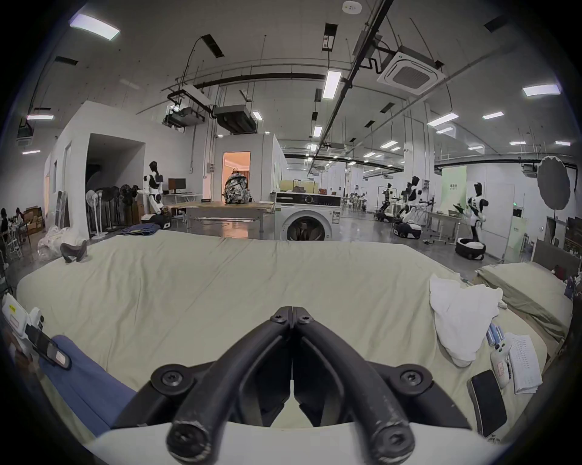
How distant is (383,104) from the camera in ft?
18.03

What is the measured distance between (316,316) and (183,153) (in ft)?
22.82

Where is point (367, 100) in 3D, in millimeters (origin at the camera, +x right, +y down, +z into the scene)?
(3280, -5642, 5493)

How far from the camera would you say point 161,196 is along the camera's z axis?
321.4 cm

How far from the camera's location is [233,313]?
0.38m

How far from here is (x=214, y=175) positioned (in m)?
6.20

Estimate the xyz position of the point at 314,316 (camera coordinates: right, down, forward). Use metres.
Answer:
(0.058, 0.205, 0.387)

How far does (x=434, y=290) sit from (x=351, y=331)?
375 millimetres

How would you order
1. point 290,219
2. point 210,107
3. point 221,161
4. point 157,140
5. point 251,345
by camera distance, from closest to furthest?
point 251,345
point 290,219
point 157,140
point 210,107
point 221,161

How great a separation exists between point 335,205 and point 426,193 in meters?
6.06

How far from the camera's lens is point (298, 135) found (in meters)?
7.69

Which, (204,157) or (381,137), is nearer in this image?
(204,157)

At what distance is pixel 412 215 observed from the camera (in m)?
3.67

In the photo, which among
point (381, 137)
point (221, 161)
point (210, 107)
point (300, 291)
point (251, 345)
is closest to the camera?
point (251, 345)

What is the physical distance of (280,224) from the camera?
5.082 feet

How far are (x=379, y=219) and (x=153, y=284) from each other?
7.14m

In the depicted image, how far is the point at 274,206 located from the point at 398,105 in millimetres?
8125

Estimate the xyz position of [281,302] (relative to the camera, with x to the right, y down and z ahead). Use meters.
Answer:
(-0.025, 0.188, 0.438)

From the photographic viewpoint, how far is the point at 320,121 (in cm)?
731.9

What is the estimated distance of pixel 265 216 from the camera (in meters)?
1.55

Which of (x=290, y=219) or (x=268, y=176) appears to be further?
(x=268, y=176)

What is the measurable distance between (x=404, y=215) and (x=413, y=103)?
390.4 centimetres

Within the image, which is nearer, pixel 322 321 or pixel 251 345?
pixel 251 345
